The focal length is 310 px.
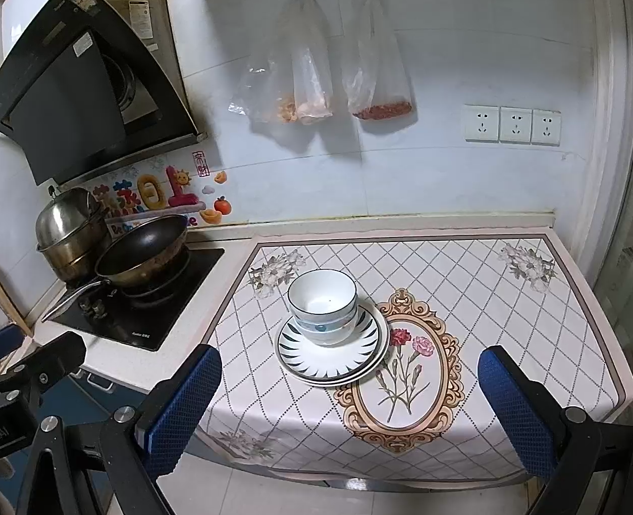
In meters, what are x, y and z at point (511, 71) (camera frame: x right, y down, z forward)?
(0.431, -0.429, 0.511)

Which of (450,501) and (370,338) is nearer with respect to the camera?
(370,338)

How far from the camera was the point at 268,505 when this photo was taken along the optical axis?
90.4 cm

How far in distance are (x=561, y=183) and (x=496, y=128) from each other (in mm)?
256

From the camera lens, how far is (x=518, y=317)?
510mm

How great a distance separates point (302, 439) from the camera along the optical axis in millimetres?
475

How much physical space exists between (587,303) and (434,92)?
0.586 meters

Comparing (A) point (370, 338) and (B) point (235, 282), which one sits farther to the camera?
(B) point (235, 282)

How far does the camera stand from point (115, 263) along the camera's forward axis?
797mm

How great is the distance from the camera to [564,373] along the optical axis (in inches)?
15.04

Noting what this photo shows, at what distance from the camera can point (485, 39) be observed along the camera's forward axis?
48.5 cm

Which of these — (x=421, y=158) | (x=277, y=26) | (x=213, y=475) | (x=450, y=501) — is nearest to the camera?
(x=277, y=26)

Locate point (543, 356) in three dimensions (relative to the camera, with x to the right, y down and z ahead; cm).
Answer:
(39.7, 17.8, 42.5)

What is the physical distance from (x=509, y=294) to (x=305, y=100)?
598mm

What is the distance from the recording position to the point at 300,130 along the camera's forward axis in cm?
73.8

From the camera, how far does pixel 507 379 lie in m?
0.085

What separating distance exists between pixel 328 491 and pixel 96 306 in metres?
1.011

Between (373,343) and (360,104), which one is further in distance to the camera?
(360,104)

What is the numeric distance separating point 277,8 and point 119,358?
906 mm

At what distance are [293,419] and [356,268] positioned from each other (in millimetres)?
396

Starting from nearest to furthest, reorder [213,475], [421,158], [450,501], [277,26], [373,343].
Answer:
[373,343] → [277,26] → [421,158] → [450,501] → [213,475]

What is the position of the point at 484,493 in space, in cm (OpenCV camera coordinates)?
(57.3, 85.7, 75.5)

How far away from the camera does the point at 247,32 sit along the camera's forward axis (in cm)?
59.6
